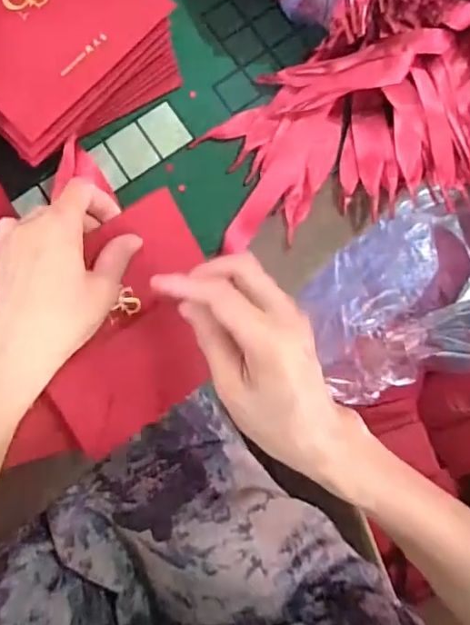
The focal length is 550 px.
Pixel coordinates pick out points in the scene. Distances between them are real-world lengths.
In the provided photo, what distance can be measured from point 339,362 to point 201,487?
0.378m

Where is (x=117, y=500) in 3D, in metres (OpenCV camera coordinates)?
(-0.093, 0.137, 0.459)

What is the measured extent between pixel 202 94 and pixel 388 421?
0.585 metres

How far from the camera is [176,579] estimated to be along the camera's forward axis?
1.643 ft

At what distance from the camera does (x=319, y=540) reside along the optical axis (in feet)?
1.820

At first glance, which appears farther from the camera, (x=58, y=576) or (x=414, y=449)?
(x=414, y=449)

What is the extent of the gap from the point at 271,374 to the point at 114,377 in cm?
12.8

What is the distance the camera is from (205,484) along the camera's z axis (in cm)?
47.6

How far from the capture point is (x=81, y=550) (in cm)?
47.0

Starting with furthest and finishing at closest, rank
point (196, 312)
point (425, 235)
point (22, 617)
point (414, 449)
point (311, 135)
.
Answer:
1. point (414, 449)
2. point (425, 235)
3. point (22, 617)
4. point (311, 135)
5. point (196, 312)

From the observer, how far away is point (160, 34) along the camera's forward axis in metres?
0.367

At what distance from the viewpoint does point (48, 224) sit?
312mm

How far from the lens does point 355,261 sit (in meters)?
0.747

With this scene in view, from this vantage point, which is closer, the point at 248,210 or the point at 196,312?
the point at 196,312

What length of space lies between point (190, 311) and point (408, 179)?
196mm

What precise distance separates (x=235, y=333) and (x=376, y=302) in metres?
0.449

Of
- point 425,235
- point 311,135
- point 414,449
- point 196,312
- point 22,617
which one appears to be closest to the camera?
point 196,312

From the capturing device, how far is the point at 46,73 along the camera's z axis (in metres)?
0.351

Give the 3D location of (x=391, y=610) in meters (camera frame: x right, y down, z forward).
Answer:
(0.125, 0.237, 0.539)

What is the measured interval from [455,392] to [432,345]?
0.096 meters

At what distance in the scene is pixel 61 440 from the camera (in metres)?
0.403

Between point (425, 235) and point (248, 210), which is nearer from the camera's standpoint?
point (248, 210)

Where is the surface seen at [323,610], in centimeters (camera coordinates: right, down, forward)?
(6.8, 23.4, 52.7)
